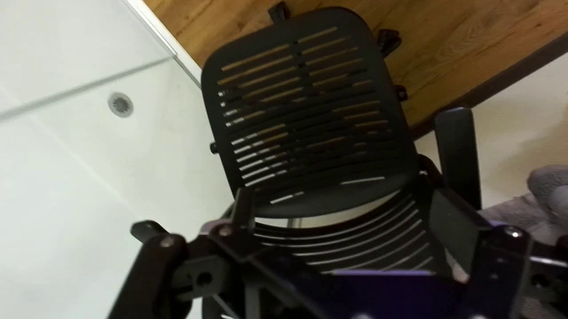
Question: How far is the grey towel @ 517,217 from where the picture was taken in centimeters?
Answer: 45.9cm

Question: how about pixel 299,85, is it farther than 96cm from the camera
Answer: no

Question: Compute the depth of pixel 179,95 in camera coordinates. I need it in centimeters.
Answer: 132.7cm

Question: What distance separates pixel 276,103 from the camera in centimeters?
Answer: 78.2cm

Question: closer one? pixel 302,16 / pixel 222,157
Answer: pixel 302,16

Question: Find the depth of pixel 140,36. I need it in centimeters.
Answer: 124.4cm

